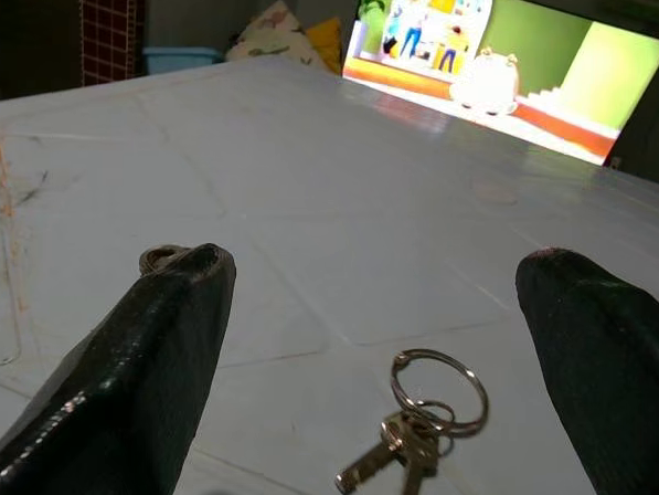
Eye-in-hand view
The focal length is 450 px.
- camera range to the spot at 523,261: 103 mm
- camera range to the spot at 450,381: 187 mm
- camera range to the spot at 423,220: 332 mm
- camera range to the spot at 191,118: 400 mm
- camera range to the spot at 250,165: 341 mm
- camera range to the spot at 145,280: 76 mm
